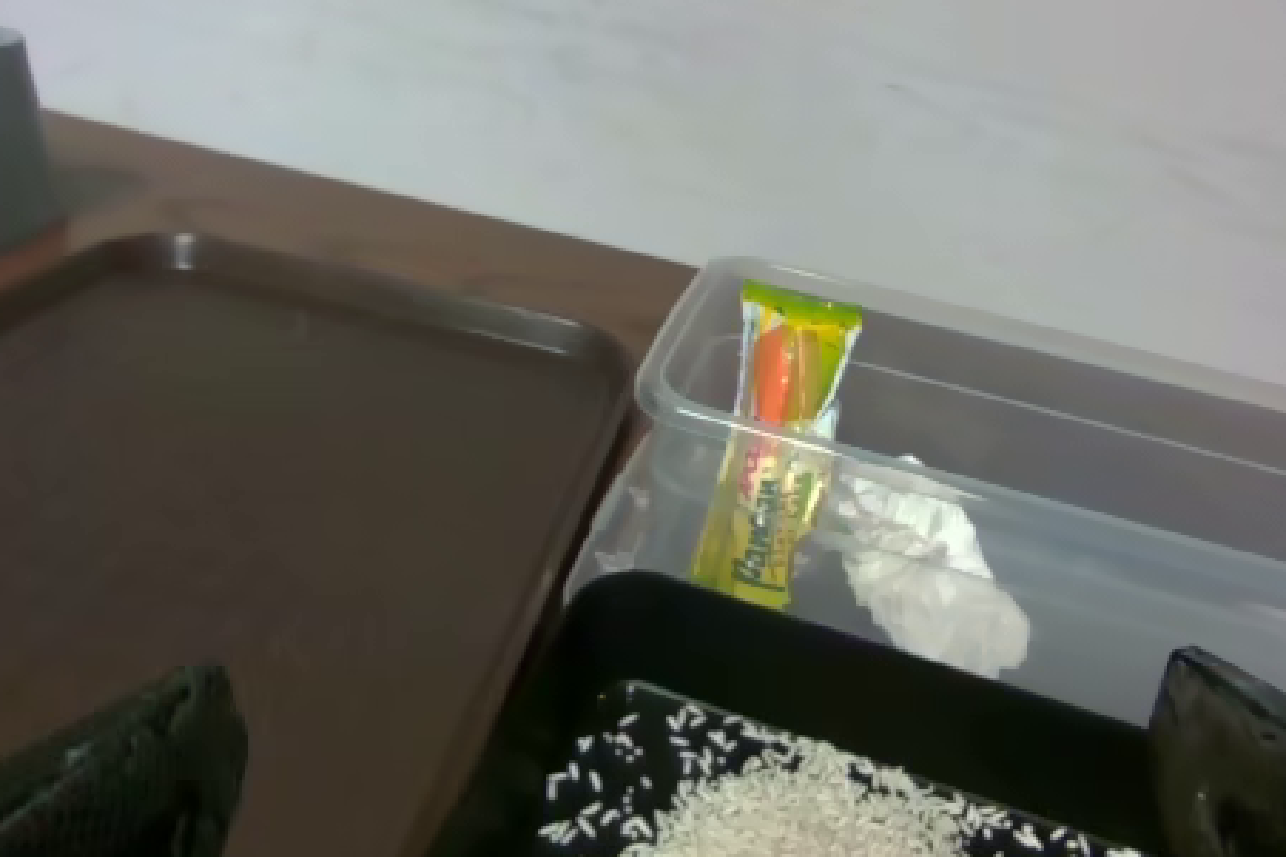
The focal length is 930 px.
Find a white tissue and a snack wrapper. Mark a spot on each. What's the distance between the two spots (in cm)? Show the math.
White tissue: pixel (923, 579), depth ≈ 32.7 cm
Snack wrapper: pixel (803, 331), depth ≈ 34.9 cm
Offset across the image ≈ 9.8 cm
Depth offset = 34.9 − 32.7 = 2.2 cm
Distance = √(offset across the image² + depth offset²) = √(9.8² + 2.2²) = 10.0 cm
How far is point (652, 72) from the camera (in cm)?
56.5
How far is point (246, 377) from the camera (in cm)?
42.4
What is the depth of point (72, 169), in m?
0.59
